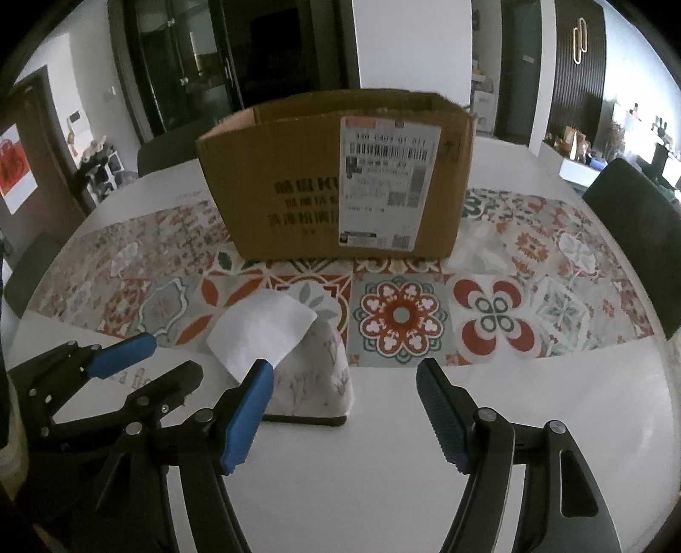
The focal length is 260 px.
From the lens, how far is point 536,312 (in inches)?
8.33

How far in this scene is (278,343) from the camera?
0.634 feet

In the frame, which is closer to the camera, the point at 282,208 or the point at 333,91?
the point at 282,208

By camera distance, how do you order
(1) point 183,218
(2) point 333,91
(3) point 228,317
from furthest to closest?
(1) point 183,218 → (2) point 333,91 → (3) point 228,317

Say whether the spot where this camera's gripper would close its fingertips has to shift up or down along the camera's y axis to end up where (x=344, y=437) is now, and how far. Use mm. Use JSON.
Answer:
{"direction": "down", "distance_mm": 67}

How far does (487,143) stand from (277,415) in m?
0.69

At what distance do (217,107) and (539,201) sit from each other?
1767mm

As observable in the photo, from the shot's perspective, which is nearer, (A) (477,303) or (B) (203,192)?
(A) (477,303)

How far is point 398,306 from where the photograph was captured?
0.768 feet

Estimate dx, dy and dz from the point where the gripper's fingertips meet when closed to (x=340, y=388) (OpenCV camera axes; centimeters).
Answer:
(-0.4, 3.2, 5.0)

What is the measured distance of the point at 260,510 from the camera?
0.13m

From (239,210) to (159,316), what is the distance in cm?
16.1

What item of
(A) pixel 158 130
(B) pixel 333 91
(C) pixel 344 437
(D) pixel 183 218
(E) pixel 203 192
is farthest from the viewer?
(A) pixel 158 130

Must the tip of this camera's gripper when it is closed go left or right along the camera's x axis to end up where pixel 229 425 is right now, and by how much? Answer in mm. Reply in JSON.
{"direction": "left", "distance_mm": 38}

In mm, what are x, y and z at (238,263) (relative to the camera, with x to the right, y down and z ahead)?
(-125, -35, 292)

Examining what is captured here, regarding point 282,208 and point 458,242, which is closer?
point 282,208

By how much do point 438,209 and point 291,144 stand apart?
0.442 ft

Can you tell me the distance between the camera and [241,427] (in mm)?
76

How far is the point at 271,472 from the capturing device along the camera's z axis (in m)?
0.15

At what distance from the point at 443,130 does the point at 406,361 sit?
18.0 centimetres

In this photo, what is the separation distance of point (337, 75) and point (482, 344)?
1561mm

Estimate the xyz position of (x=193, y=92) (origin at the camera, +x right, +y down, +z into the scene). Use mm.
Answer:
(-972, -1291, 1101)

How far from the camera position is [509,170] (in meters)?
0.40

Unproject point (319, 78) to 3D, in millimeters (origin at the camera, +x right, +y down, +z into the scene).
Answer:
(-147, -1233, 1131)

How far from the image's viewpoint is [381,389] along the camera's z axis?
0.19 meters

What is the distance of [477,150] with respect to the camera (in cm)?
46.3

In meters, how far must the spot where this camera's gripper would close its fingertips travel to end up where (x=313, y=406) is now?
0.07
